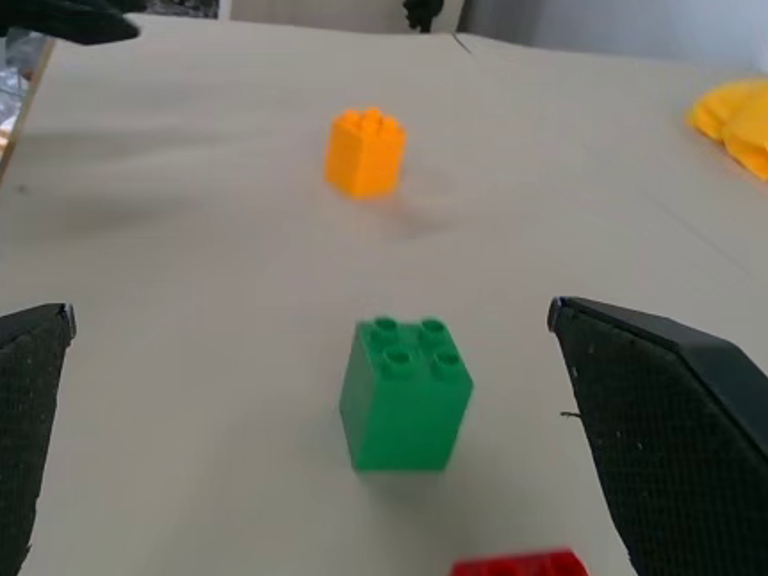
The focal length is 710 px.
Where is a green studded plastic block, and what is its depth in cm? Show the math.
Location: (407, 391)
Edge pixels: (407, 325), (407, 469)
Apparent size = 469 - 325 = 144 px
Physical size ~ 4.7 cm
Distance from the camera = focal length * physical size / apparent size = 710 * 4.7 / 144 = 23.2 cm
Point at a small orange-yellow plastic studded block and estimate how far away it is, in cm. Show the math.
Location: (367, 141)
Edge pixels: (356, 198), (374, 109)
Apparent size = sqrt((374 - 356)**2 + (198 - 109)**2) = 91 px
Physical size ~ 5.2 cm
Distance from the camera = focal length * physical size / apparent size = 710 * 5.2 / 91 = 40.6 cm
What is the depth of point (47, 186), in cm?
36.7
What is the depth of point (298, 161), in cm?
43.7
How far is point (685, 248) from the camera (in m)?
0.401
